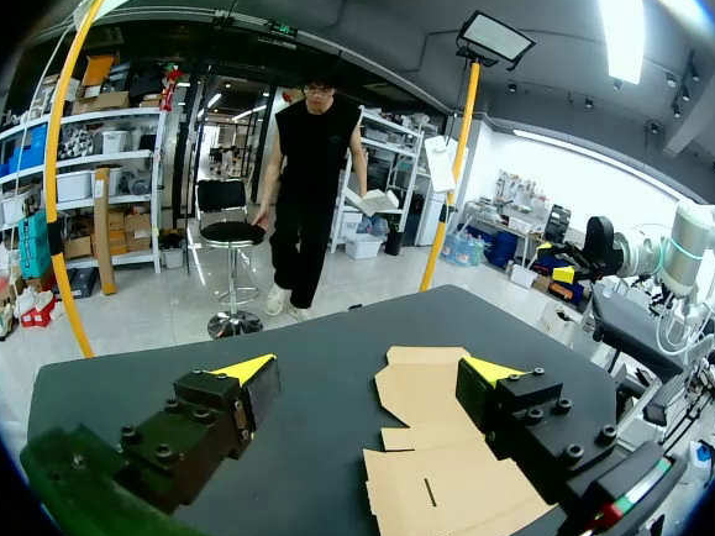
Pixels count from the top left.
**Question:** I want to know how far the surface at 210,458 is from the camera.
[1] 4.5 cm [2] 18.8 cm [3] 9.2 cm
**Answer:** 1

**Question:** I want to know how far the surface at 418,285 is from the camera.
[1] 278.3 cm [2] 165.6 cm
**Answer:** 1

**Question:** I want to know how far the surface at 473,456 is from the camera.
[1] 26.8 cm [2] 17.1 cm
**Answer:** 1

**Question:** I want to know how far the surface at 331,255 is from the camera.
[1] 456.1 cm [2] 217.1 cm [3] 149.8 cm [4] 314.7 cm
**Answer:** 4

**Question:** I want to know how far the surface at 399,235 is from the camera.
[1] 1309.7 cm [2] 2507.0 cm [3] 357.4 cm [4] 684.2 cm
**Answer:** 3

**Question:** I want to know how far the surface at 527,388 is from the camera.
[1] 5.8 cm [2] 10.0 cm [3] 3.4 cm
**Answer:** 1

